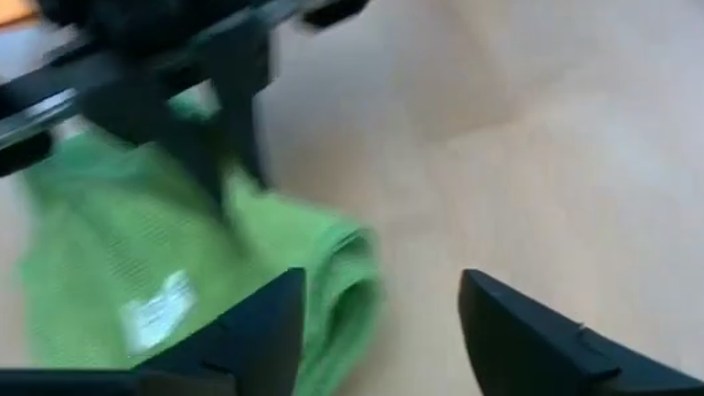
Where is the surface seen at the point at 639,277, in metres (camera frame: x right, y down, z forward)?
(0.093, 0.026, 0.138)

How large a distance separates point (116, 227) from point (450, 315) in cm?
14.2

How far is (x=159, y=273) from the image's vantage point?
0.550ft

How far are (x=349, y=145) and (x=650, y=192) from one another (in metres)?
0.117

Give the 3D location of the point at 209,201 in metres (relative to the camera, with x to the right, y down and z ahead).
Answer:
(-0.053, 0.001, 0.158)

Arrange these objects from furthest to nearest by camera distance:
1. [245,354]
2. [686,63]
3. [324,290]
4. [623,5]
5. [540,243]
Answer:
[623,5] > [686,63] > [540,243] > [324,290] > [245,354]

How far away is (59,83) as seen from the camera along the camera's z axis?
15.0 cm

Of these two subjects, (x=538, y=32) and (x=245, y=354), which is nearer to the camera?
(x=245, y=354)

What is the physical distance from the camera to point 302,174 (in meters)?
0.192

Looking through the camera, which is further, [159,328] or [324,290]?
[159,328]

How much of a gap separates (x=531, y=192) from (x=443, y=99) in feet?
0.201

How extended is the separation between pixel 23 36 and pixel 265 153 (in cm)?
24.7

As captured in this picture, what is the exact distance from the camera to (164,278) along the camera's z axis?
16.6cm

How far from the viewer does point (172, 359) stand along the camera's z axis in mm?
61

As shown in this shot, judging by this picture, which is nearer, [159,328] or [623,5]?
[159,328]

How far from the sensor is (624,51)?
0.632 ft

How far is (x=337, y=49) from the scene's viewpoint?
233mm

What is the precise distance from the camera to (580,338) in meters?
0.068

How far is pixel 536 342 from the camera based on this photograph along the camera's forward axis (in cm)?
6.9

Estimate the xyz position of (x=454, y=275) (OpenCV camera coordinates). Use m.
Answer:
(0.036, 0.028, 0.152)

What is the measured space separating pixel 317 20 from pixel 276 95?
0.042m

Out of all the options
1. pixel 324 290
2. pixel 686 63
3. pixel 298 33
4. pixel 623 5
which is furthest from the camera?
pixel 298 33
